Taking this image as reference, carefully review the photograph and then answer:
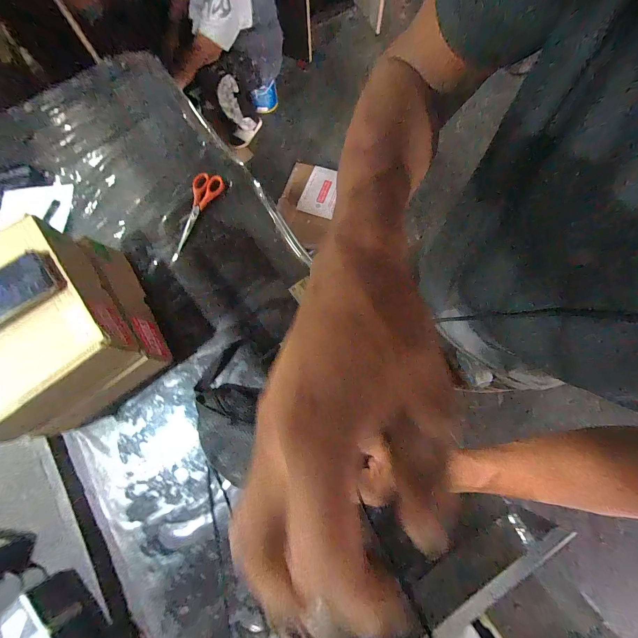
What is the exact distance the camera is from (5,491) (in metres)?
0.449

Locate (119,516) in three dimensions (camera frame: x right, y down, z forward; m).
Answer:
(-0.315, 0.311, 0.437)

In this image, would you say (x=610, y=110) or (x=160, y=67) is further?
(x=160, y=67)

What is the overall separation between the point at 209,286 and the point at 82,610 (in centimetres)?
51.0

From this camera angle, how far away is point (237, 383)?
0.487 metres

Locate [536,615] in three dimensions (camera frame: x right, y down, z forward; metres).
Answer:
(0.311, 0.424, 0.396)

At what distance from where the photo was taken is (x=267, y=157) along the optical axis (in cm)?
183.8

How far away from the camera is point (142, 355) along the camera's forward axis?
42.9 centimetres

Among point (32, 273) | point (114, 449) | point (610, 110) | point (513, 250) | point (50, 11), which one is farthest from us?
point (50, 11)

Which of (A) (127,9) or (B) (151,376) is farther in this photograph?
(A) (127,9)

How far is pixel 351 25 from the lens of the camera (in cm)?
177.6

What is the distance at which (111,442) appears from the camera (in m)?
0.470

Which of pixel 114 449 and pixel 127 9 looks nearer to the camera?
pixel 114 449

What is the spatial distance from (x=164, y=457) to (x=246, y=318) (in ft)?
0.874

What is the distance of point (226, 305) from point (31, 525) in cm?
46.0

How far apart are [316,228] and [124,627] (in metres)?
1.481

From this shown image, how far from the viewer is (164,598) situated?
16.06 inches

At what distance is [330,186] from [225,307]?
1.255 metres

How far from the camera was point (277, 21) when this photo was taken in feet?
4.245

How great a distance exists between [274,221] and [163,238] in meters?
0.228

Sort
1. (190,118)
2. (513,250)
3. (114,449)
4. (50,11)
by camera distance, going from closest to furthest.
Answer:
(513,250) < (114,449) < (190,118) < (50,11)

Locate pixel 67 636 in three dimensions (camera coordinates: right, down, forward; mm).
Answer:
(-331, 418, 365)

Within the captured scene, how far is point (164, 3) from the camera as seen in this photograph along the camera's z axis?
1.070 m
